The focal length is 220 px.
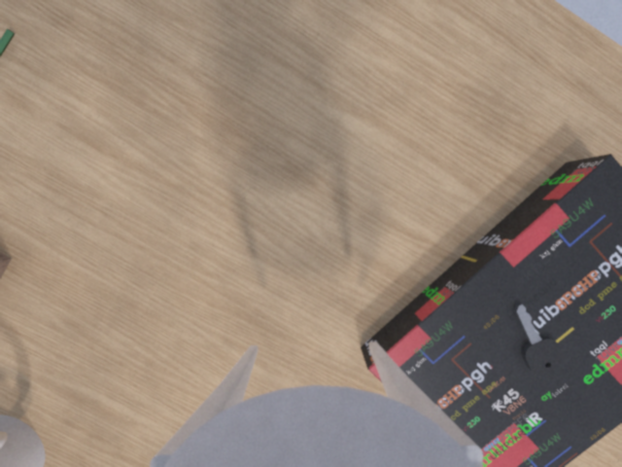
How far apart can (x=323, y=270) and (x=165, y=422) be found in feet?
0.627

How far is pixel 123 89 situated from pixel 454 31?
242mm

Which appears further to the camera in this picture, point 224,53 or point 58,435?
point 58,435

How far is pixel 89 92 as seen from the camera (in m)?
0.163

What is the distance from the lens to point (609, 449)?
0.190 meters

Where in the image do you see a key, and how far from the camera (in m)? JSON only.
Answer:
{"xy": [537, 346], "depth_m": 0.149}

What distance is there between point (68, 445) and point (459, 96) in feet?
1.415

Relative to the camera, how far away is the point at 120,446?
0.637 feet

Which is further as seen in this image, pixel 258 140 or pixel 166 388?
pixel 166 388

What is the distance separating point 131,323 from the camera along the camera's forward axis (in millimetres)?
182

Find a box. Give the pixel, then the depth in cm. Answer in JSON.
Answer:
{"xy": [487, 338], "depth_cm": 15.3}

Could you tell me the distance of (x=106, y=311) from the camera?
0.181 metres

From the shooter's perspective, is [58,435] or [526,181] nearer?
[526,181]

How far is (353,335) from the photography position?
181 millimetres

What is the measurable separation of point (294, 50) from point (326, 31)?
2.5 cm

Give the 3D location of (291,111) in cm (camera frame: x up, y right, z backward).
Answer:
(9.0, -1.5, -16.3)

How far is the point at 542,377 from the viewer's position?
0.509ft

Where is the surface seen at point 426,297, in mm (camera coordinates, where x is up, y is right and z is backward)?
(-48, 87, -167)

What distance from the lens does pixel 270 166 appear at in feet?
0.550
